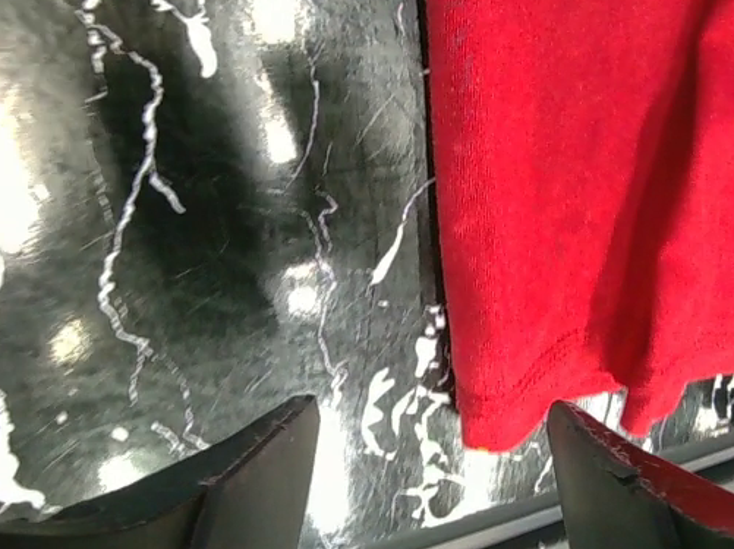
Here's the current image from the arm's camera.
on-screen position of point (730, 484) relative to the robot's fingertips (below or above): below
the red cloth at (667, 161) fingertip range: 10.9 cm
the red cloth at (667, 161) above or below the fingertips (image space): above
